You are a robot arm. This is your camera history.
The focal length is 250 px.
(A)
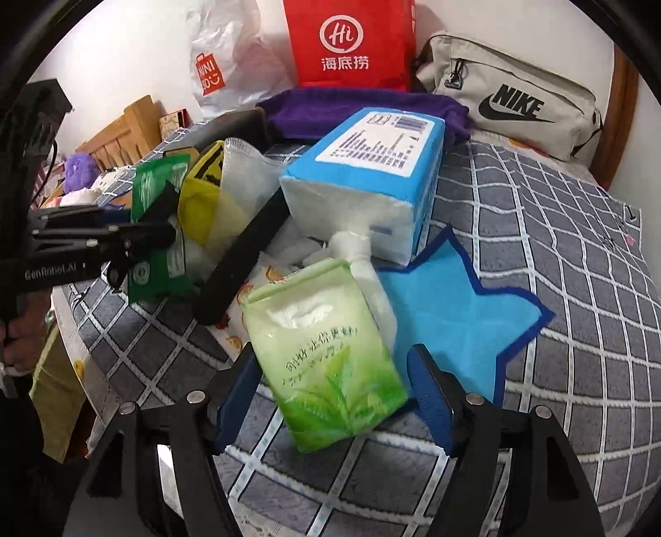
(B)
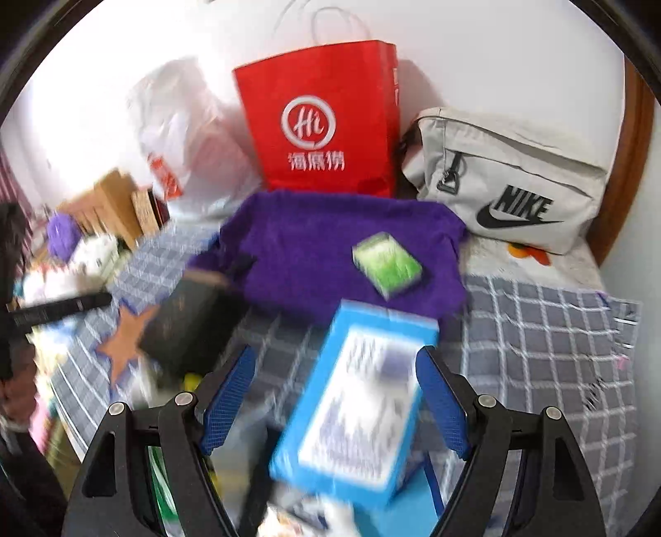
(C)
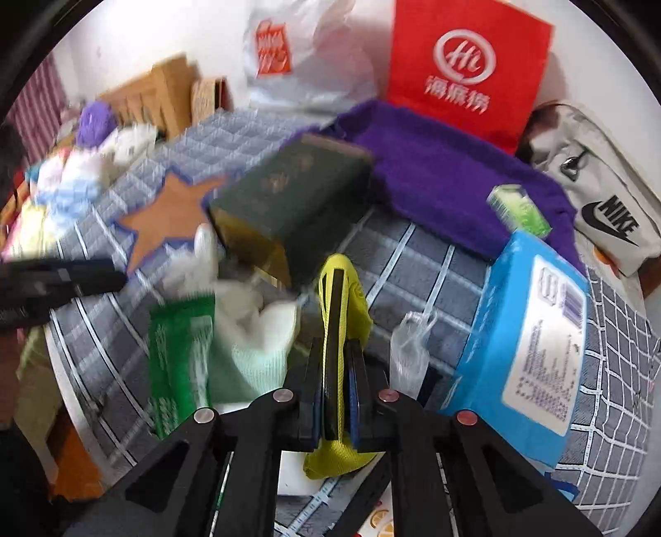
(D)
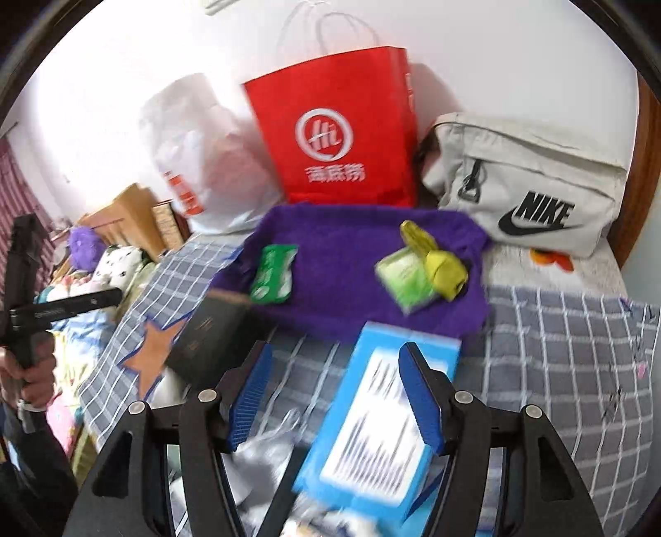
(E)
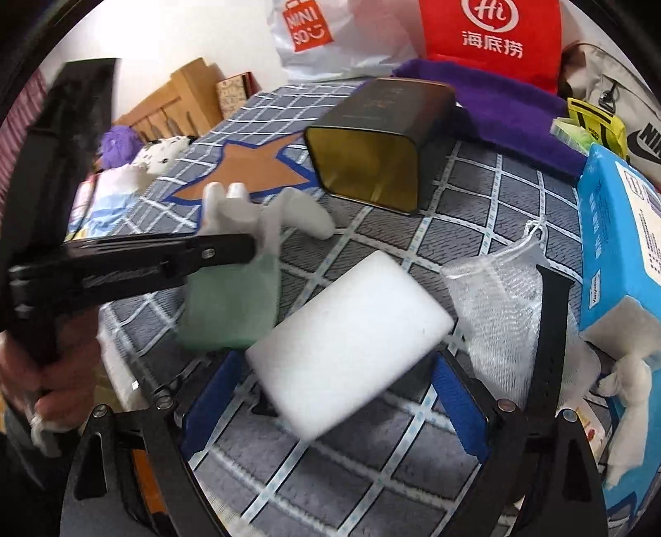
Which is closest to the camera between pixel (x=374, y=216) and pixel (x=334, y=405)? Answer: Should be pixel (x=334, y=405).
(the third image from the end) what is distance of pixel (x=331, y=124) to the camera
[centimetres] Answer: It's roughly 27.6 cm from the lens.
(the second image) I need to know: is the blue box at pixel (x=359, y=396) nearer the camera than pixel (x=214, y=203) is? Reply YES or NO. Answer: YES
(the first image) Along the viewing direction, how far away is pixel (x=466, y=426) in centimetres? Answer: Looks like 6.2 cm.
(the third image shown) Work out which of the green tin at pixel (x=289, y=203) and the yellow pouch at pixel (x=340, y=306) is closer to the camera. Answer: The yellow pouch is the nearer one.
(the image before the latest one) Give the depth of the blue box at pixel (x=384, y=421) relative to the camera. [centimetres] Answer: Around 16.6 cm.
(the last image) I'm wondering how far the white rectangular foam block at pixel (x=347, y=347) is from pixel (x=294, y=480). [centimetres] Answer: approx 7.7 cm
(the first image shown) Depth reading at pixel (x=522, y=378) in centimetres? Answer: I'd estimate 10.6 cm.
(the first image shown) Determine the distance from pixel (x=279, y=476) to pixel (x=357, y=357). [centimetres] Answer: Estimated: 7.3 cm.
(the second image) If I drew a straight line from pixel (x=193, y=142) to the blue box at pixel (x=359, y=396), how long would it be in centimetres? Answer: Looks like 42.6 cm.
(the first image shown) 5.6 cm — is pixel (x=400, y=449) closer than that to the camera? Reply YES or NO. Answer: NO
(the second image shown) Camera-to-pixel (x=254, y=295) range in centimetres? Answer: Looks like 27.9 cm.
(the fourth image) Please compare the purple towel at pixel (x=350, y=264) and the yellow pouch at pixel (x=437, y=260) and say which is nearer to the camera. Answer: Pretty sure it's the yellow pouch.
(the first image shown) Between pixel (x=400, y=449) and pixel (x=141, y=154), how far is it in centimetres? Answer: Just about 127.0 cm.
